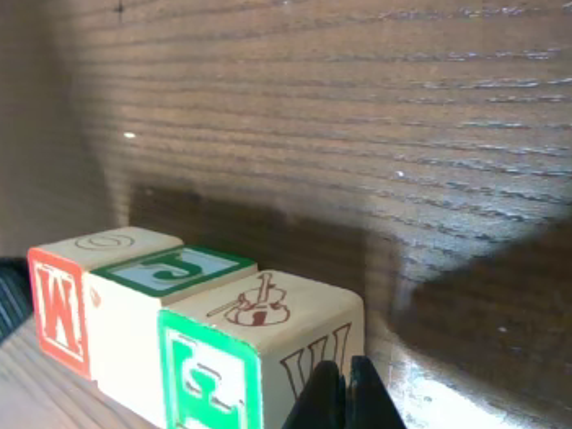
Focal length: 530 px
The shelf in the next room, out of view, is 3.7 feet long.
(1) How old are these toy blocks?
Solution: Can't tell from the photo.
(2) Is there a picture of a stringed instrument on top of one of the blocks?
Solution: Yes, the nearest block has a violin-like instrument on its top.
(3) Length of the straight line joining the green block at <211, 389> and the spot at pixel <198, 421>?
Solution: 1.0 cm
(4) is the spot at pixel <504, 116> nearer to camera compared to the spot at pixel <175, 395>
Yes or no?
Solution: yes
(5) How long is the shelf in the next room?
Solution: The shelf in the next room is 3.7 feet long.
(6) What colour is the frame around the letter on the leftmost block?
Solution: The frame on the leftmost block is red.
